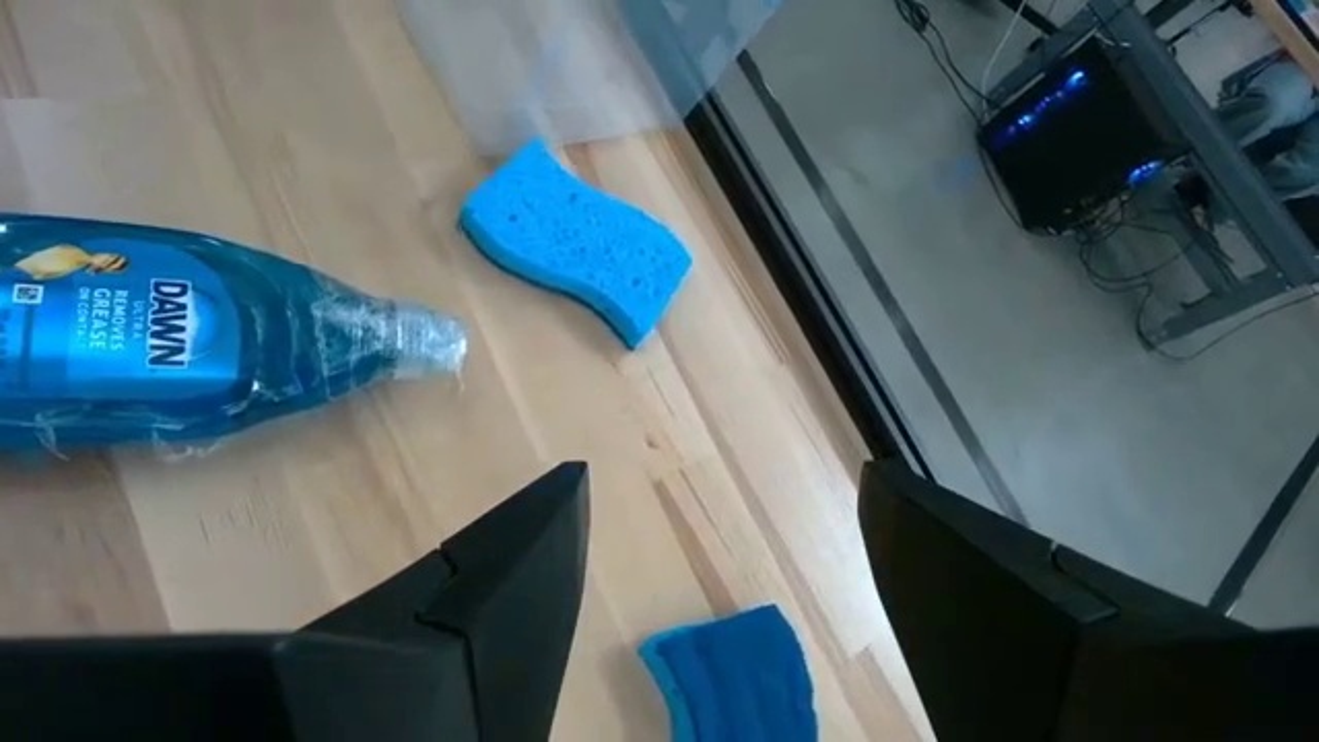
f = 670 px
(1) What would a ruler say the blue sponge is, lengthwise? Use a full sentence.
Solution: The estimate for the length of the blue sponge is 10.7 cm.
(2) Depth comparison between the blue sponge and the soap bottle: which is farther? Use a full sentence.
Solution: For the blue sponge versus the soap bottle, the deeper object is the blue sponge.
